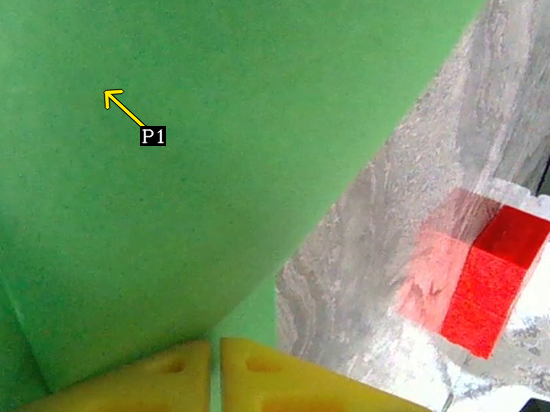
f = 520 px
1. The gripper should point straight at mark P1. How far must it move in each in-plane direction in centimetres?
left 1.2 centimeters / up 5.5 centimeters
